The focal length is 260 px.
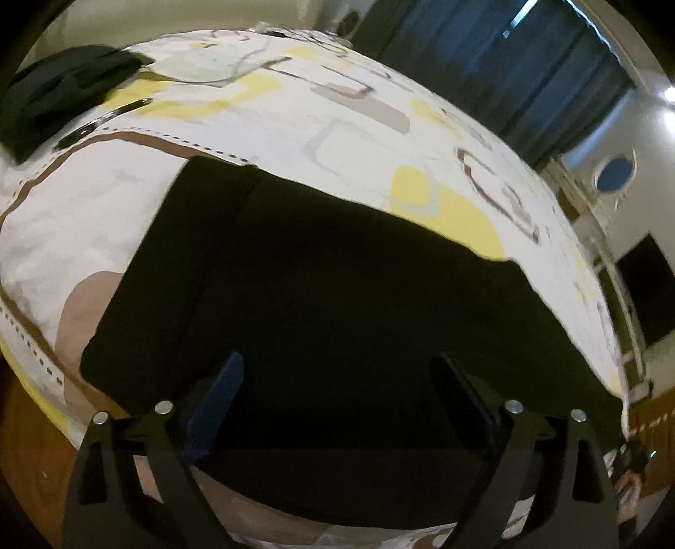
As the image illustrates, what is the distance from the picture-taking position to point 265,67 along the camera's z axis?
0.374m

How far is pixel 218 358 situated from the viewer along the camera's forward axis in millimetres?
104

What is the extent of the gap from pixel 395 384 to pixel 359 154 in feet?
0.839

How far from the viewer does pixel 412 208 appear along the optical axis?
0.256m

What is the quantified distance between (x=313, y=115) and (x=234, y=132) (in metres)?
0.133

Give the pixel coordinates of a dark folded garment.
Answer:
(55, 97)

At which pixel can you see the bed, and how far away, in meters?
[295, 110], 0.289 meters

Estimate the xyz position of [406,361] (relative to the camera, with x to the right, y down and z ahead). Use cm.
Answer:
(3.8, 4.5, 13.7)

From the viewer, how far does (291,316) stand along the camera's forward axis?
0.414 feet

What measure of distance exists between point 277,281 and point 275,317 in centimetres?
1.9

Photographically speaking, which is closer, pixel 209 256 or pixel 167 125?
pixel 209 256

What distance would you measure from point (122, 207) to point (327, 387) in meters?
0.174

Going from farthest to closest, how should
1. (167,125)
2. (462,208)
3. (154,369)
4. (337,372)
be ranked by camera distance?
1. (462,208)
2. (167,125)
3. (337,372)
4. (154,369)

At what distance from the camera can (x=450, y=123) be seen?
26.25 inches

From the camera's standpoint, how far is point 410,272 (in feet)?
0.549

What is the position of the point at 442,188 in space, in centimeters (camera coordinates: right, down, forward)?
(14.4, -13.0, 32.2)

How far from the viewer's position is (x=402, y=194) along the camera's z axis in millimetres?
265

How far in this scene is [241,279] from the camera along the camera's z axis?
4.91 inches

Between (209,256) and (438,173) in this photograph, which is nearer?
(209,256)
